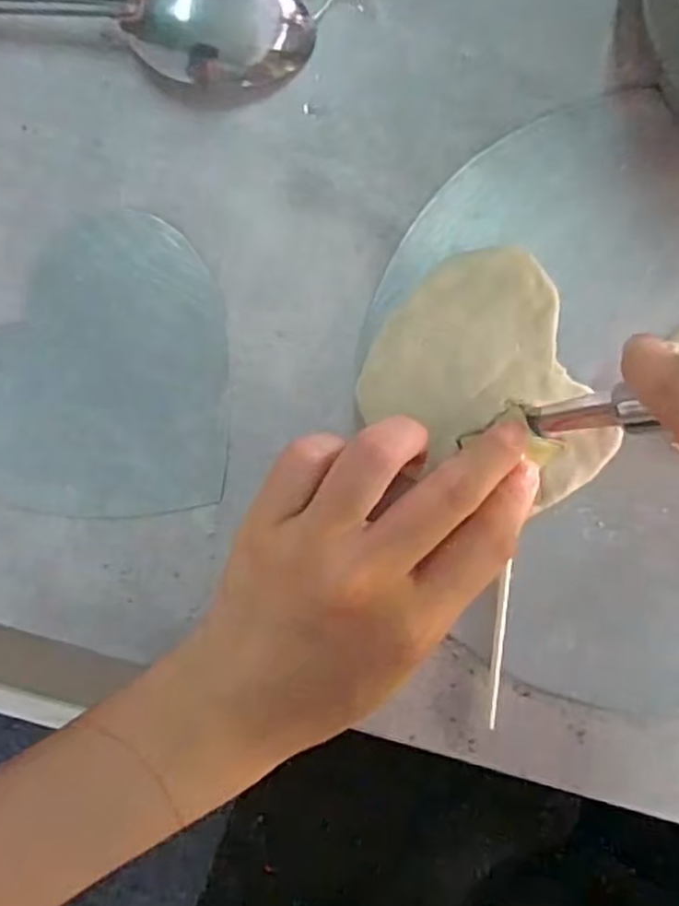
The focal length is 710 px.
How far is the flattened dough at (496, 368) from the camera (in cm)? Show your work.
Opposite edges: (405, 297), (590, 482)
Physical span ~ 8.8 cm
Apparent span = sqrt((590 - 405)**2 + (482 - 297)**2) = 262 px
Depth = focal length * physical span / apparent span = 710 * 8.8 / 262 = 23.8 cm
